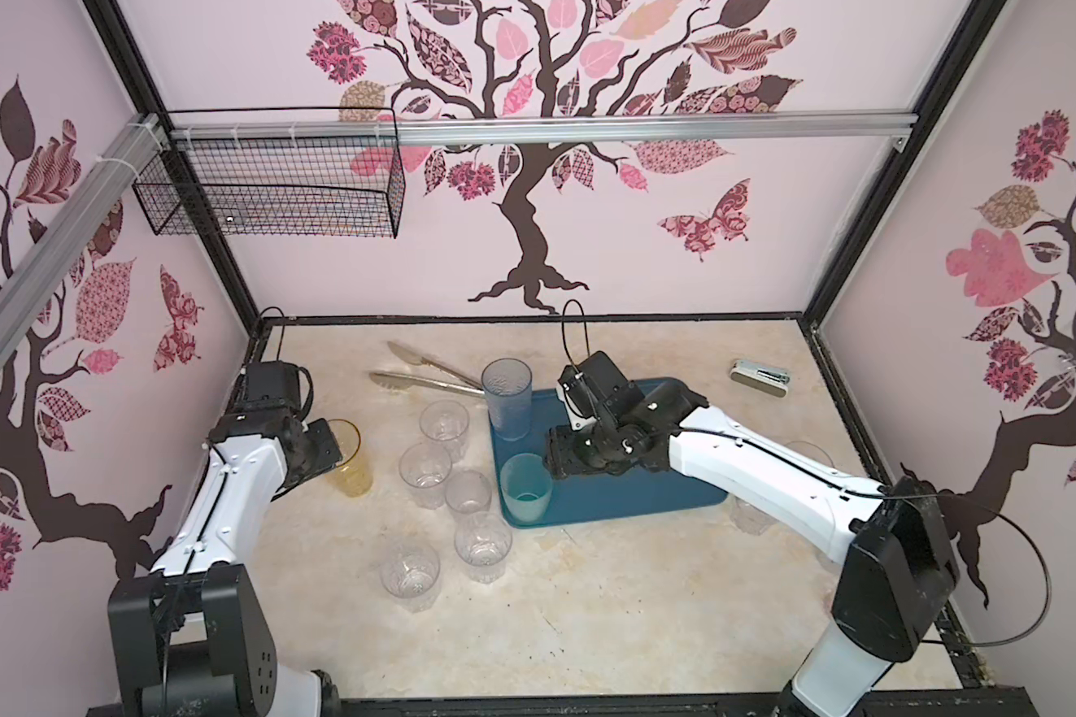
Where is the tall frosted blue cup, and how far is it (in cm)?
(507, 381), 101.2 cm
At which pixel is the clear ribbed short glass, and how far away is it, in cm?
(410, 571), 88.6 cm
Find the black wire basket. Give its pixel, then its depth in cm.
(341, 188), 82.2 cm
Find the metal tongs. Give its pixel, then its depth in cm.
(433, 374), 113.7 cm
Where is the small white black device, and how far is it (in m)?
(773, 381), 1.107 m
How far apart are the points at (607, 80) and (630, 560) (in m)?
0.736
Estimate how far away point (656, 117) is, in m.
0.957
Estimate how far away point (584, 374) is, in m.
0.662
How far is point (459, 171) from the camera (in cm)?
102.8
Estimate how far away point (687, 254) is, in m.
1.173
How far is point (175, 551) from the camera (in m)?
0.463
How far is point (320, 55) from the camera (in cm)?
86.4
